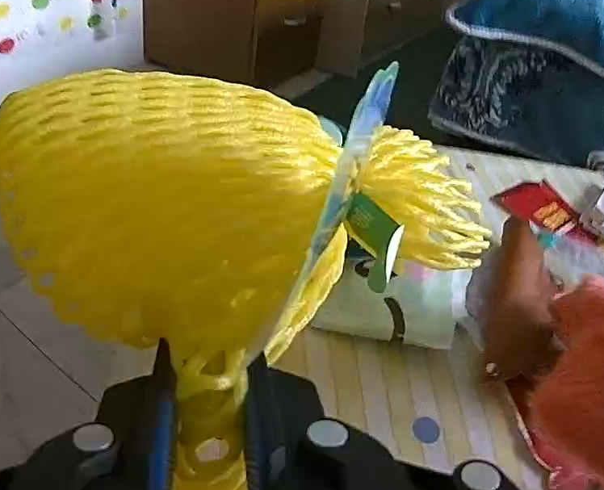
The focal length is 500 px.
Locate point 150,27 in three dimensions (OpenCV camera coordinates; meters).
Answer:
(-0.468, -0.707, 1.444)

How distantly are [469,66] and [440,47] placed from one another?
61.67 inches

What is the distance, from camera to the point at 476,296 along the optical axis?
0.304m

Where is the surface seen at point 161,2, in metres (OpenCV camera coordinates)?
(-0.413, -0.757, 1.368)

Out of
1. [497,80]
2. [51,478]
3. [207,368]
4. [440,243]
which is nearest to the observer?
[51,478]

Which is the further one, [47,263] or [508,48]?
[508,48]

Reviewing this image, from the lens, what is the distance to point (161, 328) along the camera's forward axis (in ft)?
0.338

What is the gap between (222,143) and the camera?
11.9 centimetres

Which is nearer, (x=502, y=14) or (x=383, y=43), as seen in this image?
(x=502, y=14)

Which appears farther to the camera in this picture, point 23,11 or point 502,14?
point 23,11

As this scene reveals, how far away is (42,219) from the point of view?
0.345 ft

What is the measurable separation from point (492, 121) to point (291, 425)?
63.6 cm

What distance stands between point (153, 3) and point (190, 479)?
5.189 ft

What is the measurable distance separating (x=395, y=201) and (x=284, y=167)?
0.039m

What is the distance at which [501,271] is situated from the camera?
305mm

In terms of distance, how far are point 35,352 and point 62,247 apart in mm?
703

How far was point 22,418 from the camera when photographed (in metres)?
0.600

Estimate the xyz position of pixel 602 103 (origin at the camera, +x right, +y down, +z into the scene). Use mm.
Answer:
(393, -169, 534)

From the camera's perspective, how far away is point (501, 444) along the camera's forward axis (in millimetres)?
226

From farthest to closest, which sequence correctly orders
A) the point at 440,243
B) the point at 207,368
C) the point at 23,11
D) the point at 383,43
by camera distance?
the point at 383,43 > the point at 23,11 > the point at 440,243 > the point at 207,368

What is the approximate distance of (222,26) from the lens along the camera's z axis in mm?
1324

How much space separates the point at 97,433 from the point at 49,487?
0.014 m

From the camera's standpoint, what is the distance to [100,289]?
0.104m
